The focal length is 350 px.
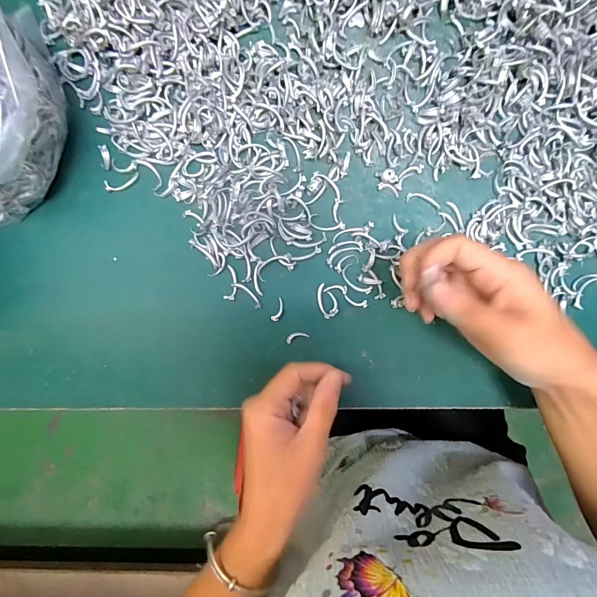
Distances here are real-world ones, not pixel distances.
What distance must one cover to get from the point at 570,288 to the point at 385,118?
0.21m

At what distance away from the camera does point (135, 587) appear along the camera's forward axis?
0.80 meters

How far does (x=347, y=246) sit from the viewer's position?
1.008 feet

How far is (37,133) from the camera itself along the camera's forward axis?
244 millimetres

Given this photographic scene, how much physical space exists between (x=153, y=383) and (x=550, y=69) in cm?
41.9

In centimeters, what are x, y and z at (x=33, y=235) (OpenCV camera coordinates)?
(-22.4, -5.2, 28.9)

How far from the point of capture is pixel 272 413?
0.22 metres

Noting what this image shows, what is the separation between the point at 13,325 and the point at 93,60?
0.23 metres

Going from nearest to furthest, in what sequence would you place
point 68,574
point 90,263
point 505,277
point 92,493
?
point 505,277 → point 90,263 → point 68,574 → point 92,493

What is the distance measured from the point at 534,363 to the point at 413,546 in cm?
12.9

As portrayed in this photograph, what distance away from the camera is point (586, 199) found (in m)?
0.32

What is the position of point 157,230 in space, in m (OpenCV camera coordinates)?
(-0.122, -0.057, 0.299)

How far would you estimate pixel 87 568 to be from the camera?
0.83 metres

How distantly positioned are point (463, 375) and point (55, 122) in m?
0.38

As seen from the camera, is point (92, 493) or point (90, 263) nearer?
point (90, 263)

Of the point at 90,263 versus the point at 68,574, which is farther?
the point at 68,574

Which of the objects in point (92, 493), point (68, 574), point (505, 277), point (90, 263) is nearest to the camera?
point (505, 277)

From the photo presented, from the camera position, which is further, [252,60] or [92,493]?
[92,493]

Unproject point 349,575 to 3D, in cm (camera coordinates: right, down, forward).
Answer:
(2.6, 14.6, 17.6)

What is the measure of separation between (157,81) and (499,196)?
298mm

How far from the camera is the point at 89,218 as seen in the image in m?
0.29

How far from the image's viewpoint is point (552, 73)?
0.32 m

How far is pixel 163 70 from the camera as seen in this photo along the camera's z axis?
0.965 feet
